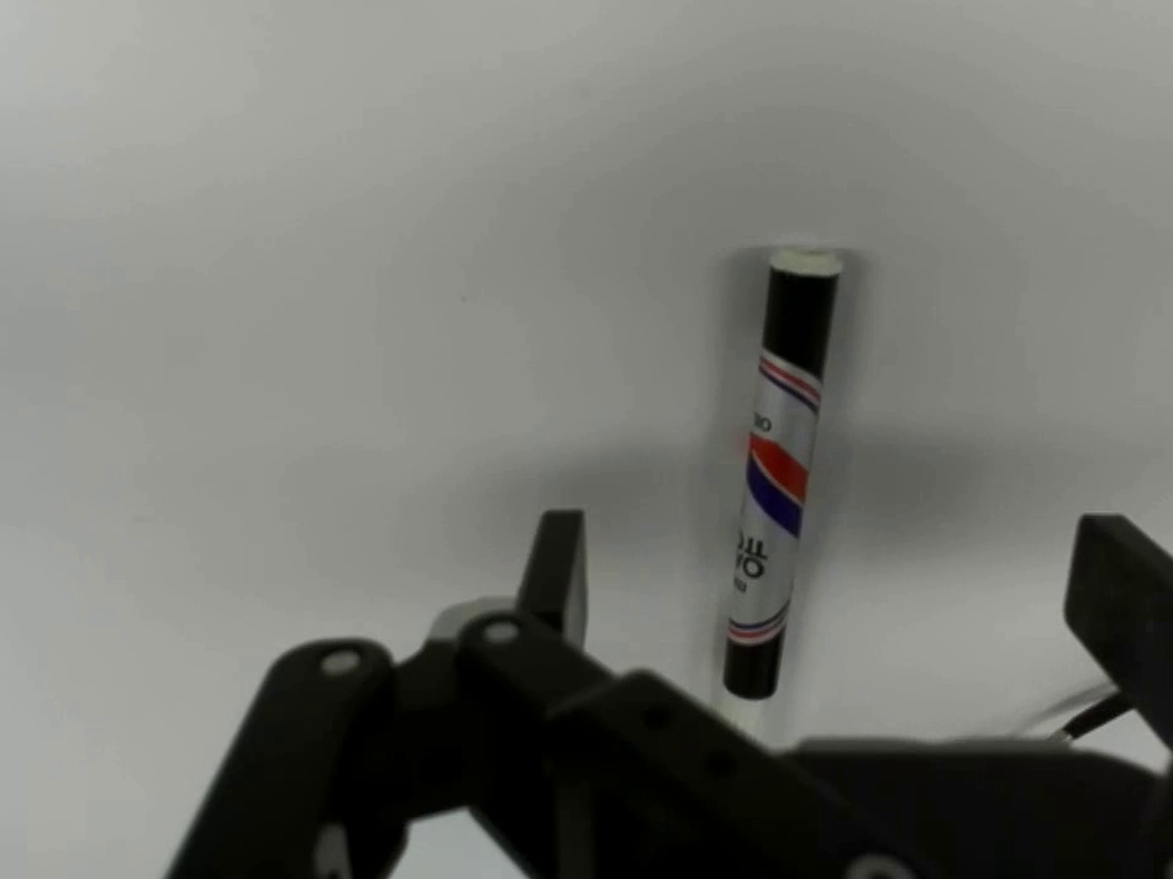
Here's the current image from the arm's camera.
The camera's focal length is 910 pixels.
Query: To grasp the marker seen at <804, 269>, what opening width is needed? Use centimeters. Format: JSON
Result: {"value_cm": 1.5}
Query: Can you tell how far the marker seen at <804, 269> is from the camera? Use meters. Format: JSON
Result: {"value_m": 0.200}
